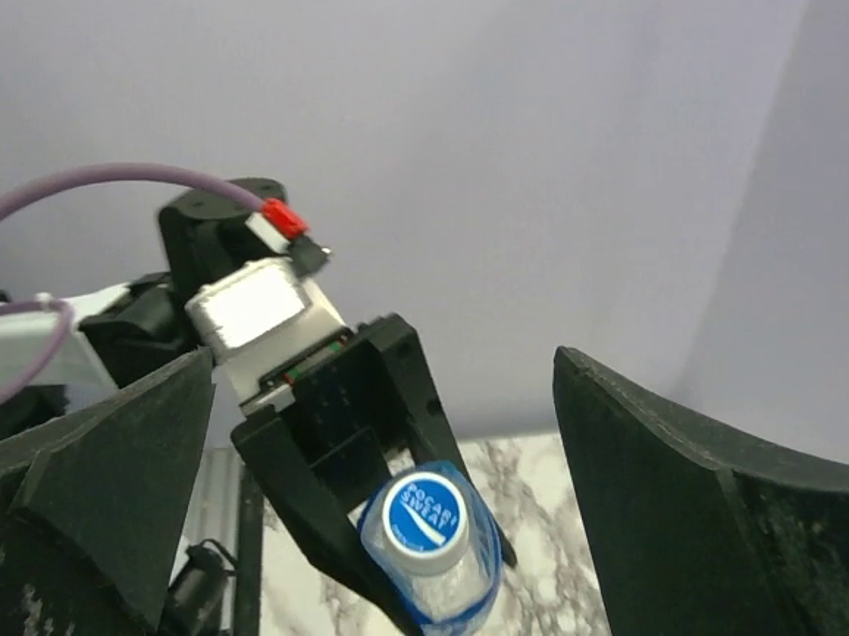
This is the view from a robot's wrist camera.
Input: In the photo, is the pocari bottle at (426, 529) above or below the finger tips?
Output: below
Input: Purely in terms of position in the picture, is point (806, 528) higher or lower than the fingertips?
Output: lower
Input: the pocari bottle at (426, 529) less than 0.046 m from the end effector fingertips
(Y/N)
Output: N
